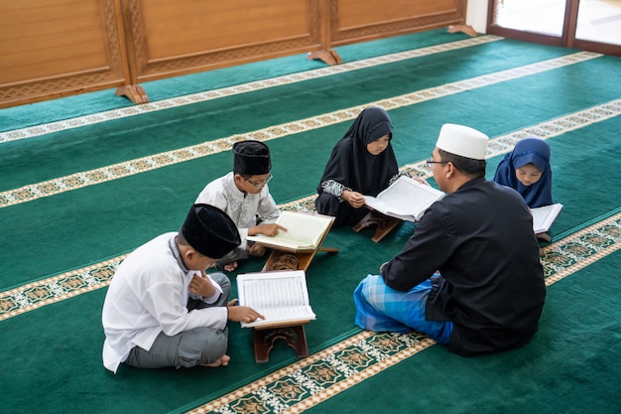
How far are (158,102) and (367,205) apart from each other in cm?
287

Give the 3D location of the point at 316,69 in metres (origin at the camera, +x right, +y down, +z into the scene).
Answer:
(0.06, -1.31, 6.56)

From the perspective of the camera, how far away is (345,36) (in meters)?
6.88

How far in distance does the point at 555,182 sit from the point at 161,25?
3.46m

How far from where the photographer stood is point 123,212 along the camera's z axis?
386 centimetres

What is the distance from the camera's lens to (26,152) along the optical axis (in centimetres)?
477

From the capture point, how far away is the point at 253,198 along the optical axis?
3223 millimetres

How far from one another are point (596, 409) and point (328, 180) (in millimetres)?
1733

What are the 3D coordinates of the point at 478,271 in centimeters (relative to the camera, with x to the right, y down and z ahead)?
(60, 23, 245)

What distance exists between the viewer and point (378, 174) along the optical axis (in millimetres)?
3654

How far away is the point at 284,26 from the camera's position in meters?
6.45

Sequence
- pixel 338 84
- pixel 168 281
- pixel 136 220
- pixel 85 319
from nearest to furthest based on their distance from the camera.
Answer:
pixel 168 281
pixel 85 319
pixel 136 220
pixel 338 84

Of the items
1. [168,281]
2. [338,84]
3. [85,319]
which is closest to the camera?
[168,281]

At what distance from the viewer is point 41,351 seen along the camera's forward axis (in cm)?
269

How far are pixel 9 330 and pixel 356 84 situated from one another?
3989 mm

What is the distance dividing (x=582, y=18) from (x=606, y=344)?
524 centimetres

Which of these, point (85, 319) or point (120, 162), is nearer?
point (85, 319)

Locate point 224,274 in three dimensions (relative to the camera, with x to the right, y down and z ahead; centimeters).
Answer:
(-39, 30, 308)

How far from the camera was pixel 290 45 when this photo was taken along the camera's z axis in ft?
21.5

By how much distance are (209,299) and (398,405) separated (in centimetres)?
84

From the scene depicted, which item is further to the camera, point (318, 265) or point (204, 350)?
point (318, 265)

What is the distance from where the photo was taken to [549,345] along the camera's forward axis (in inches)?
105
